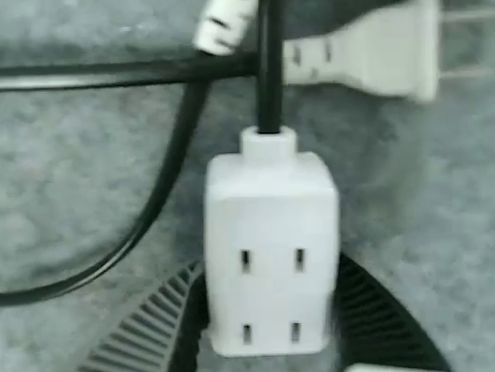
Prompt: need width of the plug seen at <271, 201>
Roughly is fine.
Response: Approx. 1 inch.

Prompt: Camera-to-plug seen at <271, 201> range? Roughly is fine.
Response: Approx. 3 inches.

